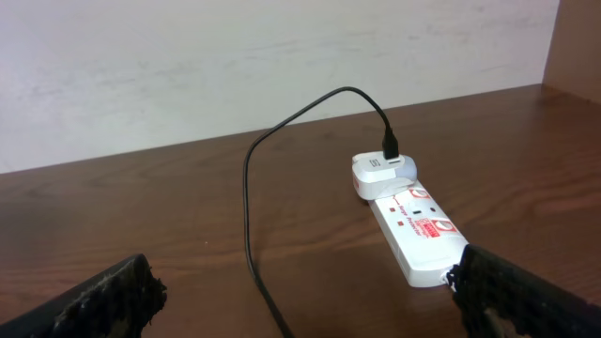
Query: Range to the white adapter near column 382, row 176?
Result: about 0.330 m
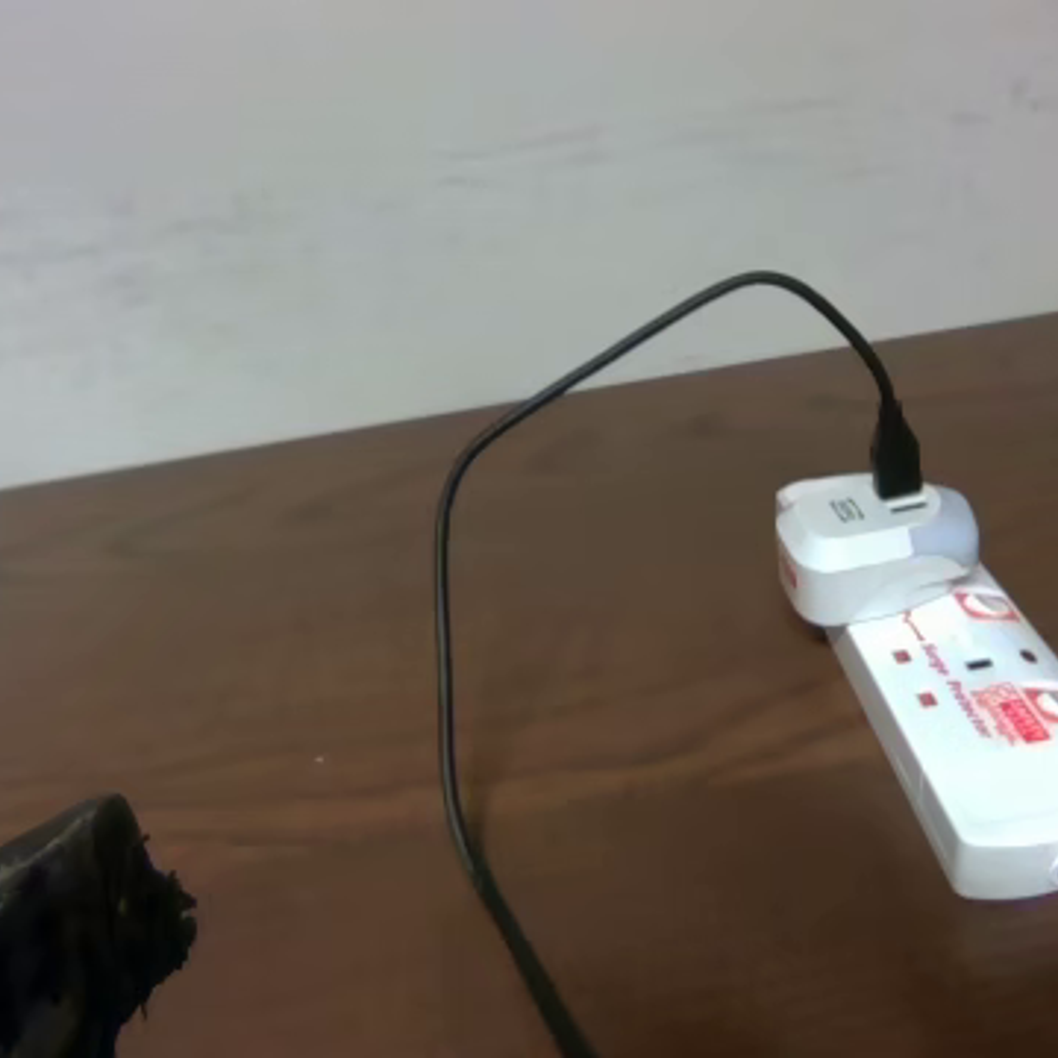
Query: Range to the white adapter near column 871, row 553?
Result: about 0.330 m
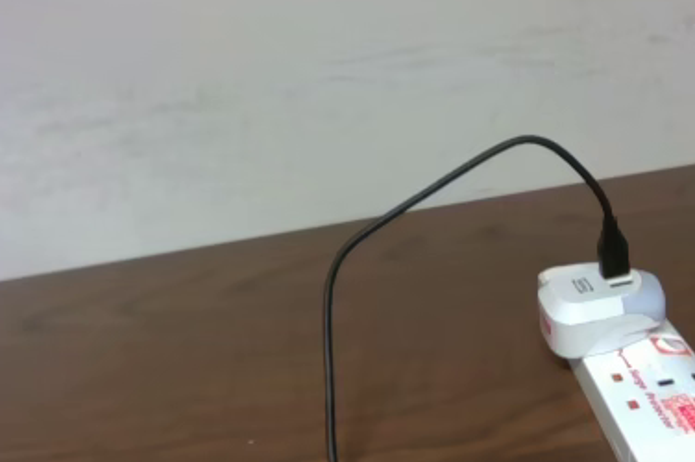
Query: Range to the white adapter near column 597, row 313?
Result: about 0.330 m
